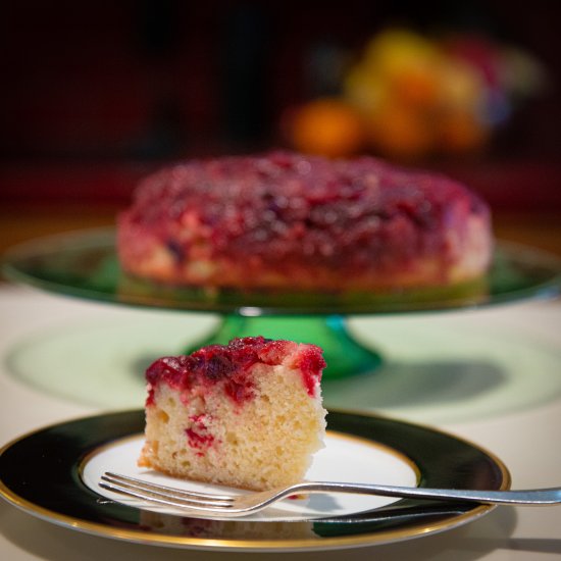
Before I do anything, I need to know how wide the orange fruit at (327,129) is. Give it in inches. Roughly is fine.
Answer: 3 inches
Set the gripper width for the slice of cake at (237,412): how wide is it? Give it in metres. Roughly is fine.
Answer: 0.06 metres
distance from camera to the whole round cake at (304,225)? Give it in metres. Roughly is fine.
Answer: 0.86 metres
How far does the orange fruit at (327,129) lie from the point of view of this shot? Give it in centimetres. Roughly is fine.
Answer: 163 centimetres
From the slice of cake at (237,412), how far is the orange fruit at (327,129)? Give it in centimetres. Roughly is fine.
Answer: 101 centimetres
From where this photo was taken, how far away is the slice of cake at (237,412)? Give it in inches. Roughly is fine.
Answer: 25 inches
